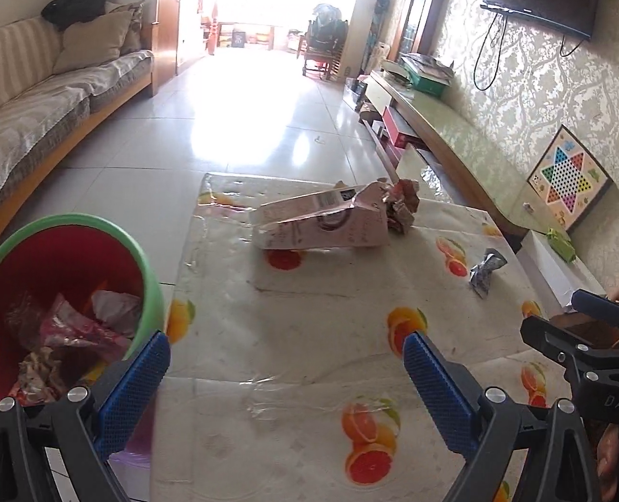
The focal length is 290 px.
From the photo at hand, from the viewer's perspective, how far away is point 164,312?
233 mm

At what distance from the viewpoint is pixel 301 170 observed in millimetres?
1302

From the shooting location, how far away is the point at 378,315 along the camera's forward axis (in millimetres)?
297

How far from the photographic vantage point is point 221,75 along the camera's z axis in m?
2.27

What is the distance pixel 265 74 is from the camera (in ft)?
8.22

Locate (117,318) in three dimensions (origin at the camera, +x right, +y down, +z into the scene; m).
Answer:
(-0.218, 0.078, 0.277)

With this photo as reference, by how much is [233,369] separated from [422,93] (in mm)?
1773

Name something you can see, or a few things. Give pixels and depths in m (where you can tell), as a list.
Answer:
- pink carton (321,222): 0.306 m
- grey wrapper (485,272): 0.354 m
- striped sofa (15,118)
- table (311,494): 0.165 m
- low cabinet (444,141): 0.908 m
- purple stool (129,446)

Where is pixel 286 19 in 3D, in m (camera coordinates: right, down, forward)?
(-0.263, -3.468, 3.378)

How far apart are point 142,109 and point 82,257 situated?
1.77 m

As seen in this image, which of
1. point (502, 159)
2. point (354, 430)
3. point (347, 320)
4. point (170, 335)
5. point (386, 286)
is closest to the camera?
point (354, 430)

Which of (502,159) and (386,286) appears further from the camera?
(502,159)

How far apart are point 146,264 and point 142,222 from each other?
2.526ft

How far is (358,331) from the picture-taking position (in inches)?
10.96

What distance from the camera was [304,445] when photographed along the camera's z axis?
19.4 centimetres

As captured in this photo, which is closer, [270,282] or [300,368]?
[300,368]

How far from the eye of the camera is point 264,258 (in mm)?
318

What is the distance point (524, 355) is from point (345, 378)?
259mm
